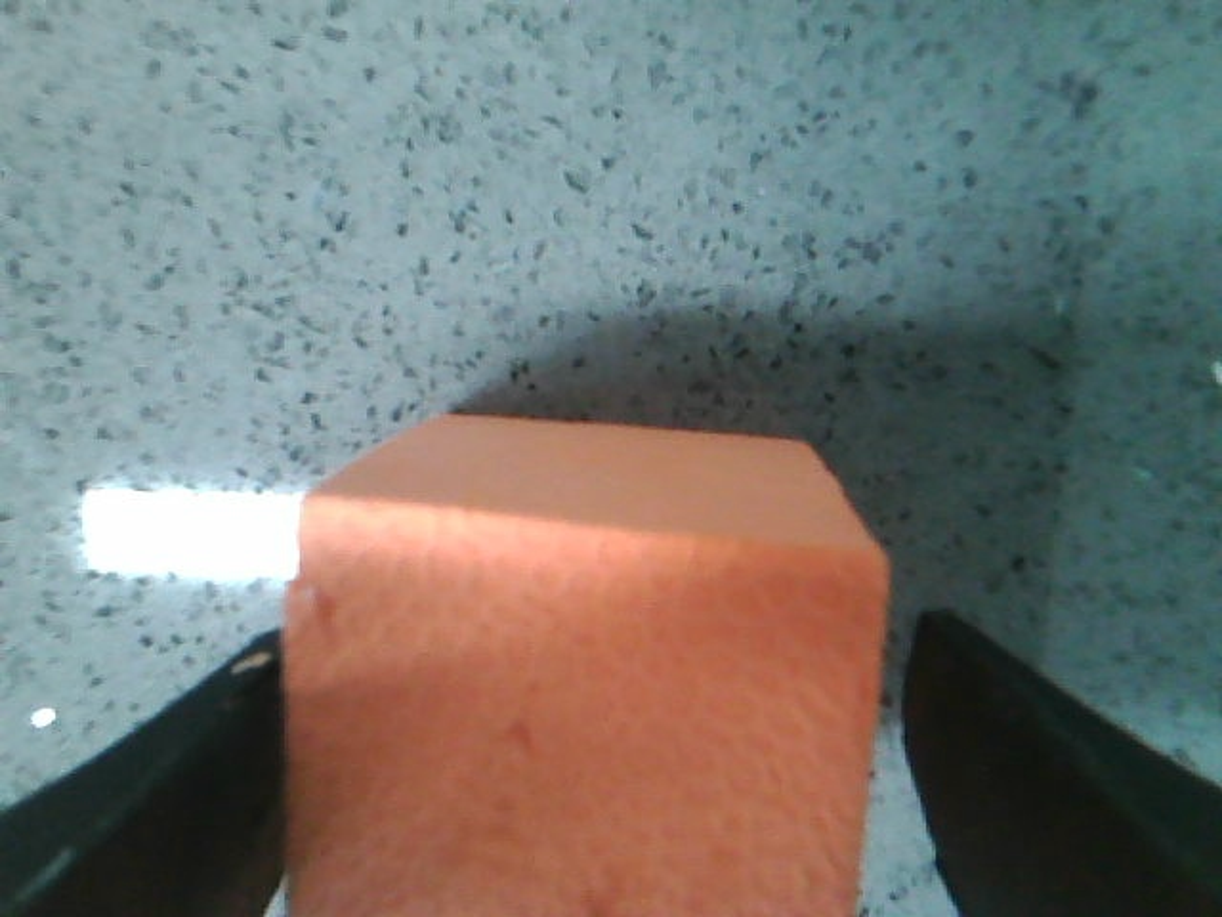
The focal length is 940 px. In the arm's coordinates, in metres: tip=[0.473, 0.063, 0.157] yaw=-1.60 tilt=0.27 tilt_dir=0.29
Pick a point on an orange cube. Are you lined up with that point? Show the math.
Orange cube: pixel (585, 667)
Where the gripper would land: (629, 694)
Offset right in the image ≈ -0.002 m
Offset up in the image ≈ 0.012 m
Image right, in the arm's axes = (cos(yaw), sin(yaw)) = (cos(-1.60), sin(-1.60)) = (-0.029, -1.000)
Image up, in the arm's axes = (-sin(yaw), cos(yaw)) = (1.000, -0.029)
Move = offset right × image right + offset up × image up = -0.002 × (-0.029, -1.000) + 0.012 × (1.000, -0.029) = (0.012, 0.002) m
Target = tip + move = (0.473, 0.063) + (0.012, 0.002) = (0.485, 0.065) m
Distance to move = √(0.012² + 0.002²) = 0.012 m
Lined up (within 0.02 m)? 0.012 < 0.02, so yes
